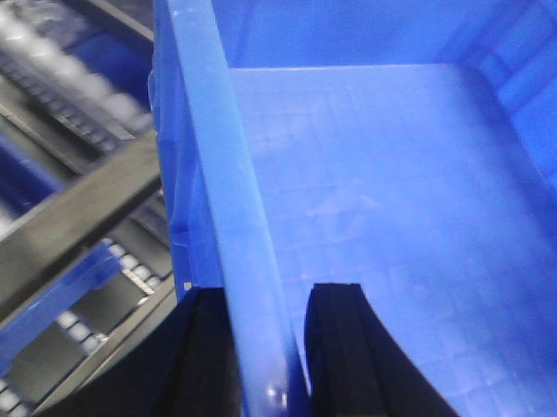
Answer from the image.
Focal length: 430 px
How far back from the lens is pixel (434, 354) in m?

Roughly 0.284 metres from the viewpoint.

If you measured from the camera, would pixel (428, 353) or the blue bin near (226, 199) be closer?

That would be the blue bin near (226, 199).

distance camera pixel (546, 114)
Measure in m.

I'd say 0.367 metres.

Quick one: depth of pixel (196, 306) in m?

Close to 0.103 metres.

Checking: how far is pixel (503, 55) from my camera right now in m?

Maybe 0.387 metres.

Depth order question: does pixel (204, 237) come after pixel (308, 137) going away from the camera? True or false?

False.

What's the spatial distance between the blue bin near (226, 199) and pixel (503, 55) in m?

~0.381 metres

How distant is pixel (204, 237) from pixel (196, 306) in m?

Looks like 0.127 metres.

